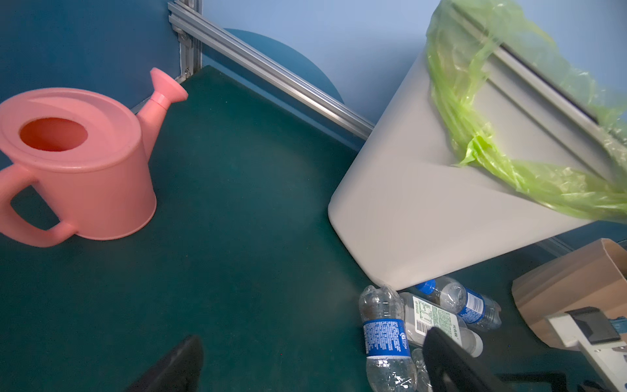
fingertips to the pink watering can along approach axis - 0.116 meters
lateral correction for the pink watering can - Left
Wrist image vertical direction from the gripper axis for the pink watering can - Up
